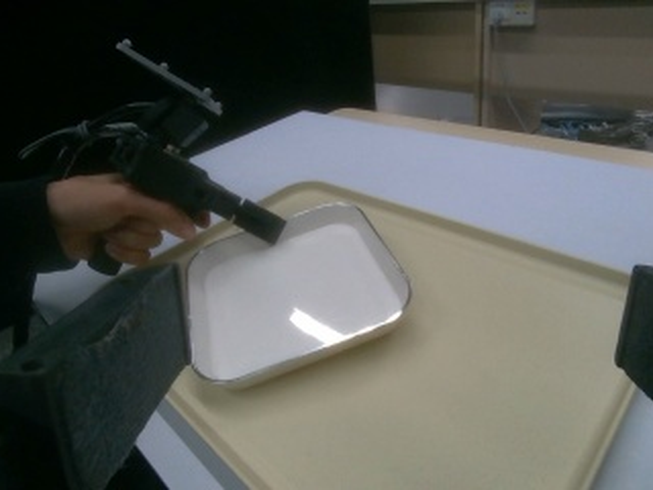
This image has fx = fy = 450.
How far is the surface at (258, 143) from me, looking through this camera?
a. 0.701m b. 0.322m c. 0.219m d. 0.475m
a. 0.701m
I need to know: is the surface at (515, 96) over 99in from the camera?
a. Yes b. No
b. No
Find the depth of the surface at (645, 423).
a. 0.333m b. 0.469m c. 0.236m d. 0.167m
c. 0.236m
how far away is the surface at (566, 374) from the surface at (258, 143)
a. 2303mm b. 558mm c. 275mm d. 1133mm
b. 558mm
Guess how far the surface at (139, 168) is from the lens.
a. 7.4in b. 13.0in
b. 13.0in
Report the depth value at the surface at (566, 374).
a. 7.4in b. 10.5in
b. 10.5in
